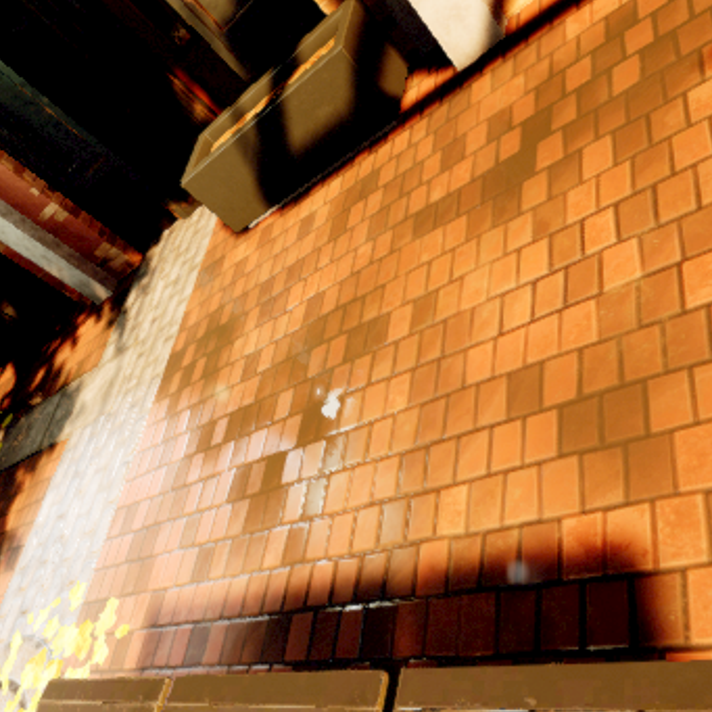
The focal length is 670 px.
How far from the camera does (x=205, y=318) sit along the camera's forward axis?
4.62 meters

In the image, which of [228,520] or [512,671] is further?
[228,520]

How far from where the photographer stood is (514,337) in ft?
8.04

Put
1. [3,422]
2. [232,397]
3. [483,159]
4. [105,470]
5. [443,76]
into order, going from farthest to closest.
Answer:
[3,422]
[105,470]
[443,76]
[232,397]
[483,159]

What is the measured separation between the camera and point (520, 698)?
1054mm

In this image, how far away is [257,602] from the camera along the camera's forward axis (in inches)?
102

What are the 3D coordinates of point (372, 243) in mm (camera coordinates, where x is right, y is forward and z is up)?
(79, 3569, 543)

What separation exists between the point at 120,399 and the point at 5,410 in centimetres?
279

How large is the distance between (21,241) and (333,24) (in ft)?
11.9

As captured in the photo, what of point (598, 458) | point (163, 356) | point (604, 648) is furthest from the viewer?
point (163, 356)

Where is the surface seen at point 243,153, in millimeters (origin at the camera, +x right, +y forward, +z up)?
(-695, 4336, 1186)

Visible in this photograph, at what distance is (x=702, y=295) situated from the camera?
79.4 inches

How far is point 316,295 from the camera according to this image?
3698mm

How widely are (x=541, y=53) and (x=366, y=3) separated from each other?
1.42 meters

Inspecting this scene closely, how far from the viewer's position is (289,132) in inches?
165

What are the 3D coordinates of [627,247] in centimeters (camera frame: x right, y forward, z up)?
(90, 233, 34)

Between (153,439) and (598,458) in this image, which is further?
(153,439)

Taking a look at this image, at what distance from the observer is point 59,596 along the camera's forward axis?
383 centimetres

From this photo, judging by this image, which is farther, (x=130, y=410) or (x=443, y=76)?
(x=130, y=410)

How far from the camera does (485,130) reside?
340 centimetres

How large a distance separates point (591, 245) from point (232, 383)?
2.11 meters

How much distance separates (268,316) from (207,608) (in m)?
1.77

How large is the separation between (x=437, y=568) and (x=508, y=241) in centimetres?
138
